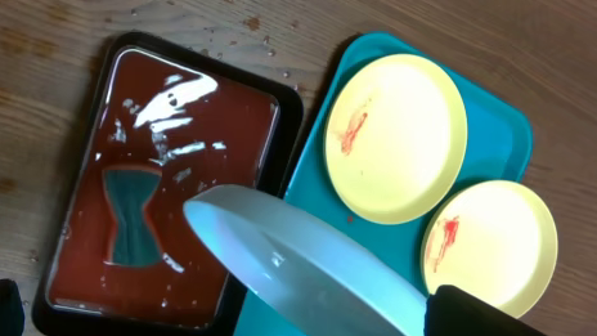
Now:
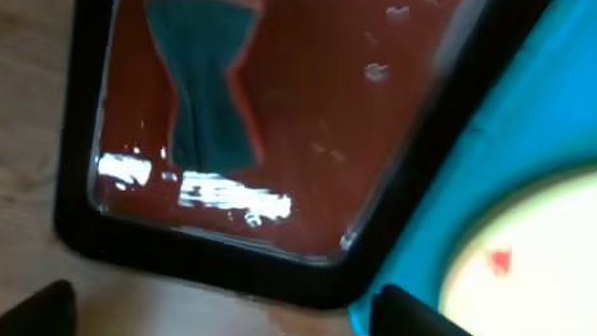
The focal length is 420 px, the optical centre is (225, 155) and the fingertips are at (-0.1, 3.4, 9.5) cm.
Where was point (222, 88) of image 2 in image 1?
[143, 215]
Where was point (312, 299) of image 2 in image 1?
out of view
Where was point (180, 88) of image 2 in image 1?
[120, 217]
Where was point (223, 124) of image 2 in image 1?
[144, 235]
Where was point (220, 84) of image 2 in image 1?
[142, 213]
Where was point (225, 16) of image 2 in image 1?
[146, 178]
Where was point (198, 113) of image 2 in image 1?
[130, 231]
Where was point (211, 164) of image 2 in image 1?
[138, 259]
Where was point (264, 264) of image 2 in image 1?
[163, 330]
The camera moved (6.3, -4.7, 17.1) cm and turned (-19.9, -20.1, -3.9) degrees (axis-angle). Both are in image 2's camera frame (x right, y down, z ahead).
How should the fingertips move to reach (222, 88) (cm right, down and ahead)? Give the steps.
In image 1: (143, 215)
Lens distortion: small
With the camera's turn undone = (143, 215) rotated by (19.9, 20.1, 3.9) degrees = (294, 65)
Disparity in x = 294 − 222 = 72 px
Pixels from centre = 294 − 225 = 69 px
Depth = (focal length × move right − pixels from centre × move ahead) / disparity = (420 × 6.3 − 69 × 17.1) / 72 = (2646 − 1179.9) / 72 = 1466.1 / 72 = 20.4 cm
Right of the camera = (x − centre x) × depth / focal length = (222 − 225) × 20.4 / 420 = -0.1 cm
Down from the camera = (y − centre y) × depth / focal length = (88 − 155) × 20.4 / 420 = -3.3 cm
From the fingertips = (right, down, depth) − fingertips = (-0.1, -3.3, 20.4) − (-0.1, 3.4, 9.5) = (0.0, -6.7, 10.9) cm
Between the fingers? no
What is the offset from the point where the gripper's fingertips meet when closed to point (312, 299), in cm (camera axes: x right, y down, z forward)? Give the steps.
In image 1: out of view, so can't triangulate
Depth ≈ 26.5 cm
Right of the camera = (x − centre x) × depth / focal length = (312 − 225) × 26.5 / 420 = 5.5 cm
Down from the camera = (y − centre y) × depth / focal length = (299 − 155) × 26.5 / 420 = 9.1 cm
From the fingertips = (right, down, depth) − fingertips = (5.5, 9.1, 26.5) − (-0.1, 3.4, 9.5) = (5.6, 5.7, 17.0) cm
Between the fingers? no
